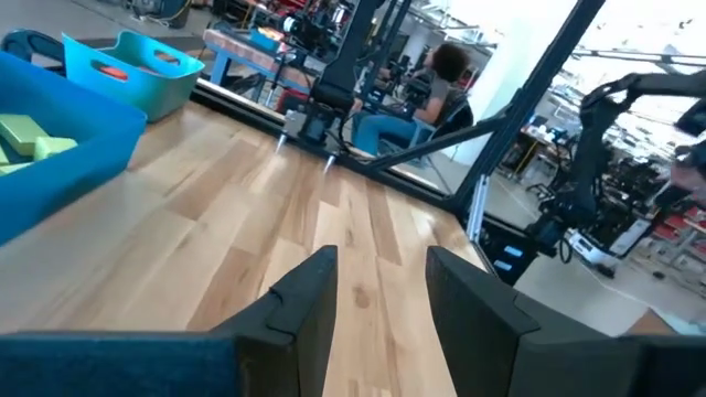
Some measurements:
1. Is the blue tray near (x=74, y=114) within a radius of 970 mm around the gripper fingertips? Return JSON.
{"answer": true}
